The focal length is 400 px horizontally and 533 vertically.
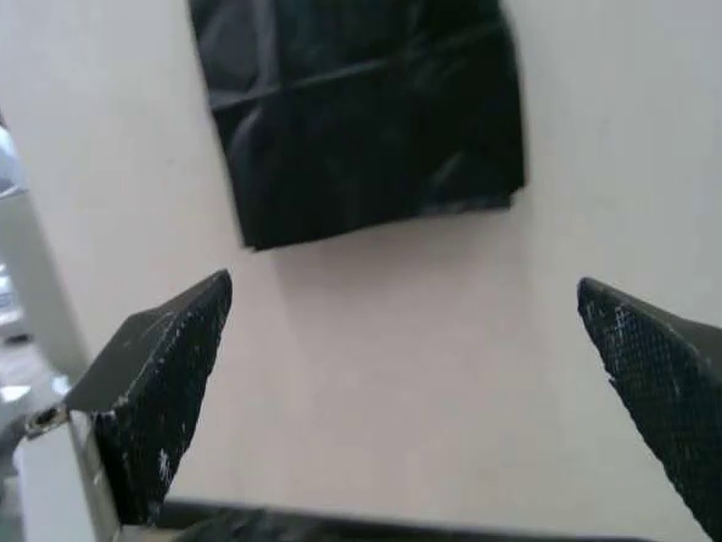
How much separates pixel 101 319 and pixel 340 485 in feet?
1.413

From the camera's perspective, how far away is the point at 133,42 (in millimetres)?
467

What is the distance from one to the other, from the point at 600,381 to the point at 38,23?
74.9 cm

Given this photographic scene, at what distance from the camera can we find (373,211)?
39.6 cm

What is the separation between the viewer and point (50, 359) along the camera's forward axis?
1.041m

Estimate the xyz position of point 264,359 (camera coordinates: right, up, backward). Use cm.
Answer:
(-13.8, -9.6, -56.6)

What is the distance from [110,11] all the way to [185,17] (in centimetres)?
10.4

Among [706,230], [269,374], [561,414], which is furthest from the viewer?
[269,374]

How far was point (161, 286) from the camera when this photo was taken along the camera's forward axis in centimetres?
57.7

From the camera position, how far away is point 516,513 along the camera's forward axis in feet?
1.660

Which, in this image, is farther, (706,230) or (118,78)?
(118,78)

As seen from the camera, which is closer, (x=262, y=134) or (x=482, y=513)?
(x=262, y=134)

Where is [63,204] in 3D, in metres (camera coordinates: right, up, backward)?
(-0.440, 0.074, -0.576)

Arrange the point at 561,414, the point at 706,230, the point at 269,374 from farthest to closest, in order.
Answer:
the point at 269,374, the point at 561,414, the point at 706,230

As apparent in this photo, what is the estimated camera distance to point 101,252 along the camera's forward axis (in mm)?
586

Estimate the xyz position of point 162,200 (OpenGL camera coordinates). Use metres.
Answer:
(-0.268, 0.071, -0.529)

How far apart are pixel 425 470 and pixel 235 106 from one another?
0.415 metres

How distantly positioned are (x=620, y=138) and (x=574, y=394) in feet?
0.692

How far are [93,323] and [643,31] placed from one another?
77.2 centimetres

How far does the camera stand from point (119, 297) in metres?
0.605

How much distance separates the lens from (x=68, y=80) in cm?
50.9

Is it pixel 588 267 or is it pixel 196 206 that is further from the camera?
pixel 196 206

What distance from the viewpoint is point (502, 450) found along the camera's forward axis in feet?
1.603
